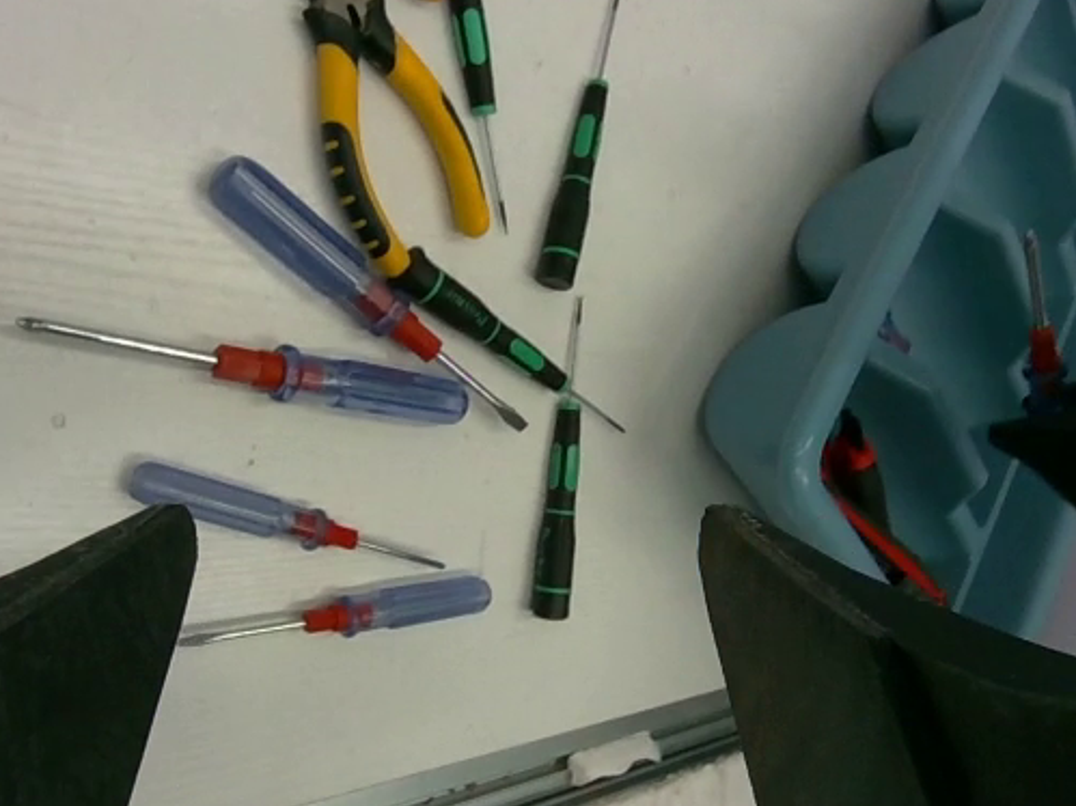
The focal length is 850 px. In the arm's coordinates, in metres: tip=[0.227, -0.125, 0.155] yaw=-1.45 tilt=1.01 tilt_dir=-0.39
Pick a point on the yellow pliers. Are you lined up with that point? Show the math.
Yellow pliers: pixel (346, 16)
Spot straight below the gripper: (166, 460)
Offset right in the picture ≈ 0.063 m
Offset up in the picture ≈ 0.155 m
Picture right, in the arm's axes = (cos(yaw), sin(yaw)) = (cos(-1.45), sin(-1.45)) = (0.121, -0.993)
Picture up, in the arm's axes = (-sin(yaw), cos(yaw)) = (0.993, 0.121)
Move = offset right × picture right + offset up × picture up = 0.063 × (0.121, -0.993) + 0.155 × (0.993, 0.121) = (0.162, -0.044) m
New position = tip + move = (0.227, -0.125) + (0.162, -0.044) = (0.389, -0.169) m
Length of the move = √(0.162² + (-0.044)²) = 0.168 m
Lined up (within 0.02 m)? 0.168 ≥ 0.02, so no
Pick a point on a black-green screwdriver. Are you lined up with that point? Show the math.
Black-green screwdriver: pixel (555, 550)
Spot straight below the gripper: (166, 460)
Offset right in the picture ≈ 0.168 m
Offset up in the picture ≈ -0.050 m
Picture right, in the arm's axes = (cos(yaw), sin(yaw)) = (cos(-1.45), sin(-1.45)) = (0.121, -0.993)
Picture up, in the arm's axes = (-sin(yaw), cos(yaw)) = (0.993, 0.121)
Move = offset right × picture right + offset up × picture up = 0.168 × (0.121, -0.993) + (-0.050) × (0.993, 0.121) = (-0.029, -0.173) m
New position = tip + move = (0.227, -0.125) + (-0.029, -0.173) = (0.198, -0.298) m
Length of the move = √((-0.029)² + (-0.173)²) = 0.175 m
Lined up (within 0.02 m)? 0.175 ≥ 0.02, so no
